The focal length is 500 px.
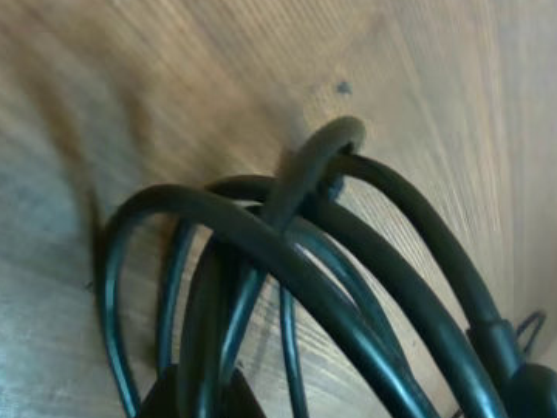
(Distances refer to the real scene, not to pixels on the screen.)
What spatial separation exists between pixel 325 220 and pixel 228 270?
0.095 ft

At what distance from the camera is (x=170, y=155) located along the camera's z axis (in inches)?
4.99

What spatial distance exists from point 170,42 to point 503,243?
33.7cm

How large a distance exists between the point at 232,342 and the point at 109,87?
62mm

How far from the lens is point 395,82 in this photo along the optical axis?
18.5cm

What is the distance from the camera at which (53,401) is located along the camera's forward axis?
138 mm

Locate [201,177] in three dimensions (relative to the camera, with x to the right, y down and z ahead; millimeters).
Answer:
(-22, -9, 138)

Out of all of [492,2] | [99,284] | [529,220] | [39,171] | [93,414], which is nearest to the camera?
[39,171]

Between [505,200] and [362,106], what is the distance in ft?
0.66

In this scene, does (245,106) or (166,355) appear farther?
(166,355)

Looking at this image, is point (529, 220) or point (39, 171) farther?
point (529, 220)

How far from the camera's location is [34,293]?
4.57 inches

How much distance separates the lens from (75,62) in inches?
3.83

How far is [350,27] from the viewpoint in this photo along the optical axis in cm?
15.4

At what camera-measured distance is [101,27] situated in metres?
0.10

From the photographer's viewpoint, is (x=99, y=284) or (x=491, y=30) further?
(x=491, y=30)

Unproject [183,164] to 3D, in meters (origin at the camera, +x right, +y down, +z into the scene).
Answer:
(-0.025, -0.012, 0.131)

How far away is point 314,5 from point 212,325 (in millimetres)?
98

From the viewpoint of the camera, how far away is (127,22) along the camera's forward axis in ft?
0.34

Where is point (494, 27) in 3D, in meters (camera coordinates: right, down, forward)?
(0.086, -0.074, 0.217)

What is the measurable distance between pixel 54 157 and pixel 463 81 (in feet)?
0.58

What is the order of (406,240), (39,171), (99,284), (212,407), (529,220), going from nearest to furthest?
(212,407) → (39,171) → (99,284) → (406,240) → (529,220)

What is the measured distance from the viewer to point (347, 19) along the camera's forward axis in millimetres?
151
